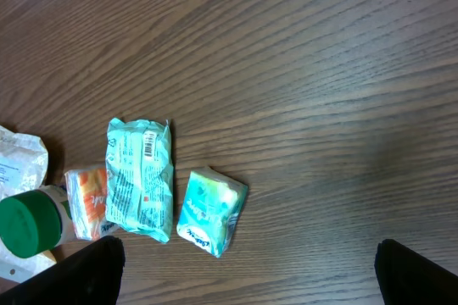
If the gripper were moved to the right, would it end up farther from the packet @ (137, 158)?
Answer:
Yes.
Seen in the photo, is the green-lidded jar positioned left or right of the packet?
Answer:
Left.
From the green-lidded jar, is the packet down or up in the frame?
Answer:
Up.
